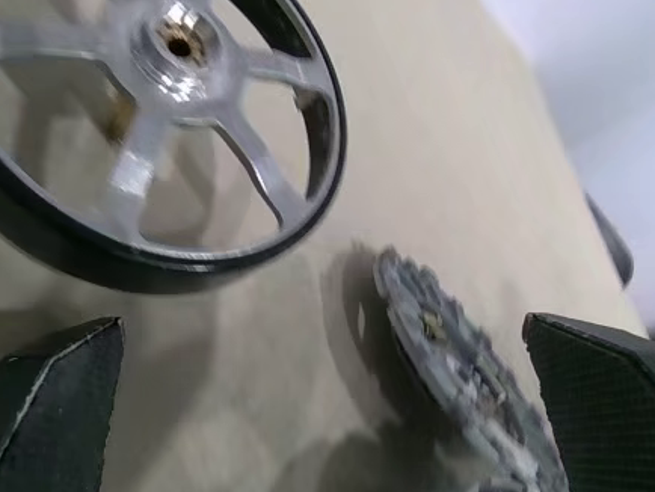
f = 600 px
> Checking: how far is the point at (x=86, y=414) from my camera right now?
0.080 m
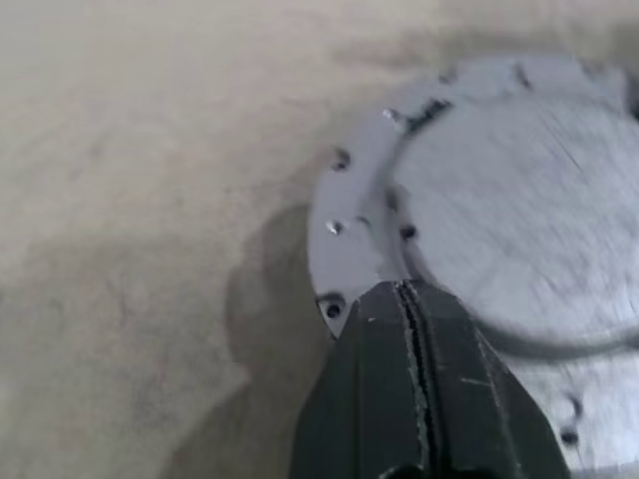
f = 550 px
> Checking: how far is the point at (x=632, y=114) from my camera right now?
0.119 m
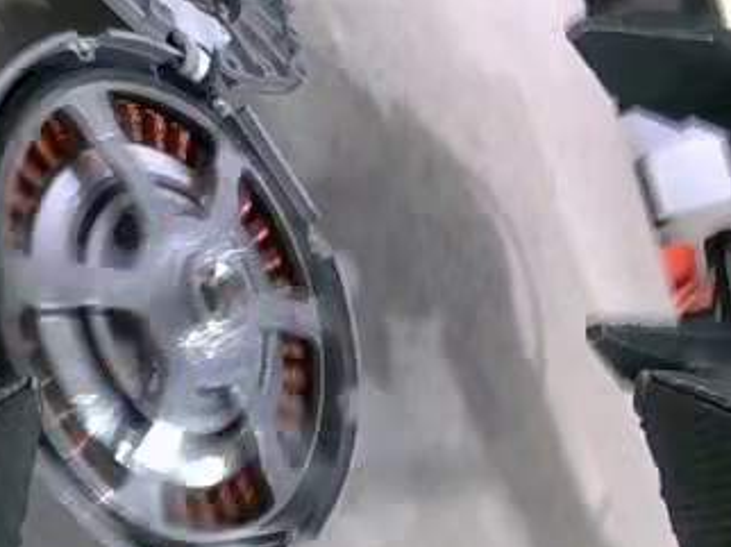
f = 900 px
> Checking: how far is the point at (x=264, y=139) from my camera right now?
0.190 m
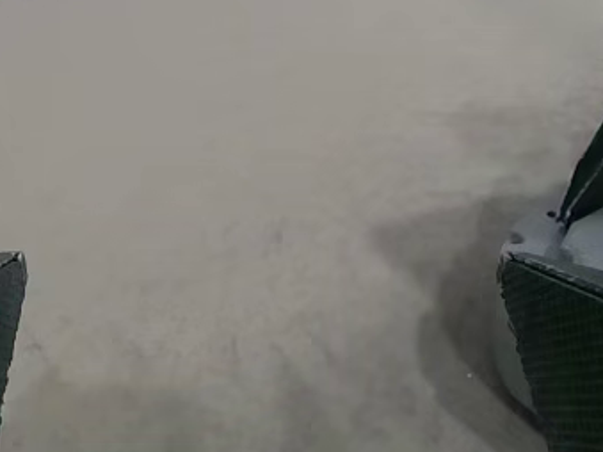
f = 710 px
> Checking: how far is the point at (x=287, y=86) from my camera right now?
0.397 m
